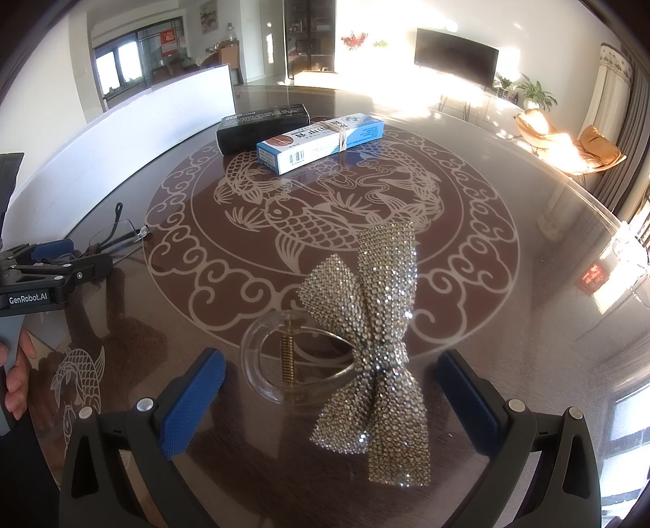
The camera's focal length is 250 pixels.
Prompt: What is the distance between the camera and point 462,98?
Response: 1816 millimetres.

Prompt: Give a pixel on the rhinestone bow clip, and its distance along the optical axis in mm.
Response: 374,325, 89 millimetres

